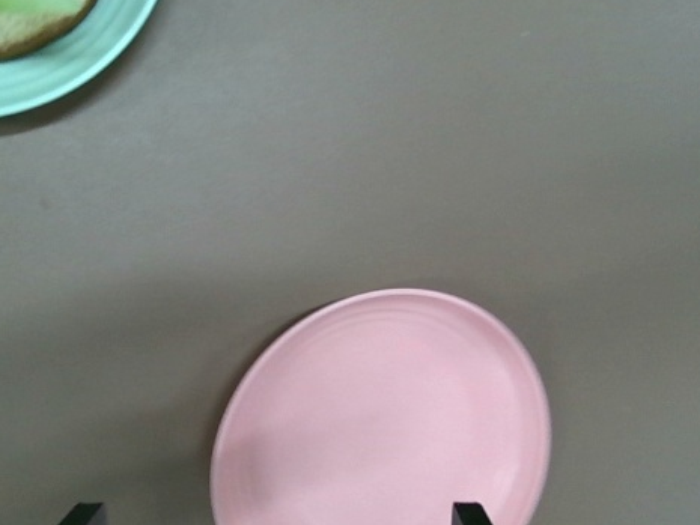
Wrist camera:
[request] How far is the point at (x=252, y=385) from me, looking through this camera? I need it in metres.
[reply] Roughly 0.30 m from the viewpoint.
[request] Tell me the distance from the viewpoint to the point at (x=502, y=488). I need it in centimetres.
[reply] It's 35 cm away.
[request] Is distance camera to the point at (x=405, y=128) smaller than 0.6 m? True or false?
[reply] True
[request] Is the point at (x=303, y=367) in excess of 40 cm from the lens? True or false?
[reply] False
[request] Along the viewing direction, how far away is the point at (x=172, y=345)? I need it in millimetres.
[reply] I'd say 296 mm.
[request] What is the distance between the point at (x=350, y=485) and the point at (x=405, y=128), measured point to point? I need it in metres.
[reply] Roughly 0.21 m.
